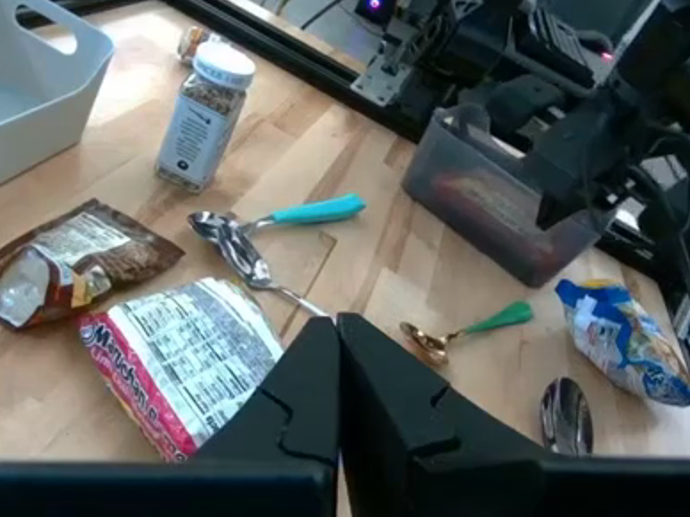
[request] Turning the photo upside down by spinning it 180 degrees, on which side would the brown packet near column 89, row 253 appear, left or right?
[reply] right
[request] If I'm facing the camera, should I look to my left or right of the small bottle near column 212, row 91 to find the brown packet near column 89, row 253?
[reply] right
[request] If the image is revealed gradually from the bottom up, which of the brown packet near column 89, row 253 or the small bottle near column 212, row 91 appears last?
[reply] the small bottle
